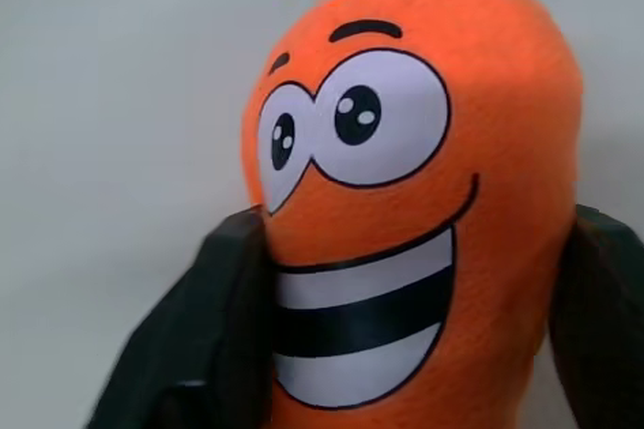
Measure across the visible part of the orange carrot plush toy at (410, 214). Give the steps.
Real size ≈ 4.7 cm
Edge pixels: (264, 214), (573, 214)
Size in pixels = 573 - 264 = 309 px
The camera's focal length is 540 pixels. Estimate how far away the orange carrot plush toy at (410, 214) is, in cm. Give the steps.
Distance = focal length × real size / size in pixels = 540 × 4.7 / 309 = 8.2 cm
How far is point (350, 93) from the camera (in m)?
0.08
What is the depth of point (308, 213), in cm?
7.8
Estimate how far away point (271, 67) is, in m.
0.09
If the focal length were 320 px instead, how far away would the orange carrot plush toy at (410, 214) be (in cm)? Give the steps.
Distance = focal length × real size / size in pixels = 320 × 4.7 / 309 = 4.9 cm
